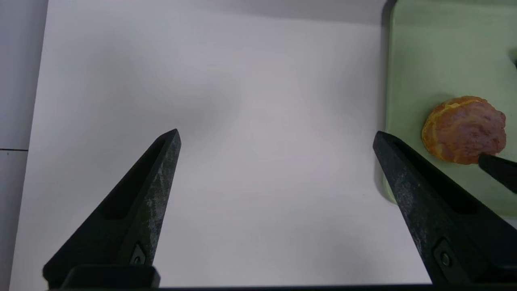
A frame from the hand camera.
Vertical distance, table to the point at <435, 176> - 22.3 cm.
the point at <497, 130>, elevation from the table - 5.9 cm.
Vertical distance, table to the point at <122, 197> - 22.8 cm.
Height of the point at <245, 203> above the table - 0.0 cm.
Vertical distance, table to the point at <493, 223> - 24.1 cm.
